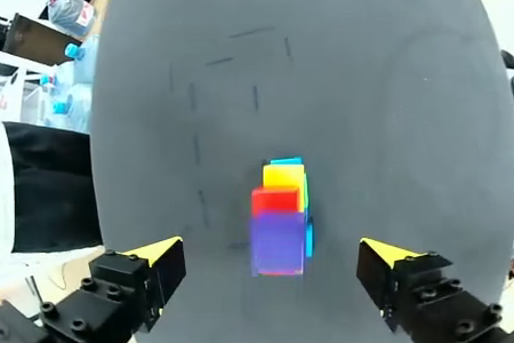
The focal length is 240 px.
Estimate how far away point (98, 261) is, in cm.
6.3
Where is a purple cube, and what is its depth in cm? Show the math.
Pixel: (276, 231)
Edges: (251, 244), (304, 244)
Size in the image = 304 - 251 = 53 px
Actual size ≈ 3.6 cm
Depth = focal length × actual size / size in the image = 240 × 3.6 / 53 = 16.3 cm
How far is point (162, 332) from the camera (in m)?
0.305
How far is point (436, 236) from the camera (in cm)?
23.7
